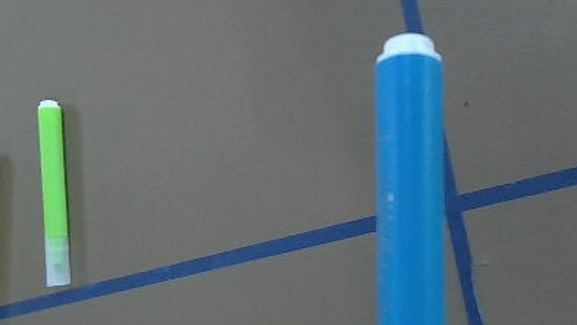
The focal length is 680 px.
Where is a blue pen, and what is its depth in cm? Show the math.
Pixel: (408, 71)
Opposite edges: (379, 295), (443, 294)
Span in pixels = sqrt((443 - 379)^2 + (295 - 294)^2) = 64 px
Real span ≈ 1.4 cm
Distance = focal length * real span / span in pixels = 680 * 1.4 / 64 = 14.9 cm
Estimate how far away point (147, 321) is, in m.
0.471
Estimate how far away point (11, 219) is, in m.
0.508
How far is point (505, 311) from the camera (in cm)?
39.6
